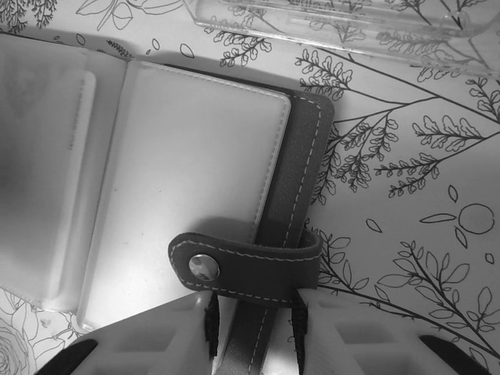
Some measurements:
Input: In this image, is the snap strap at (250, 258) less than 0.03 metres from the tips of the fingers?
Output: yes
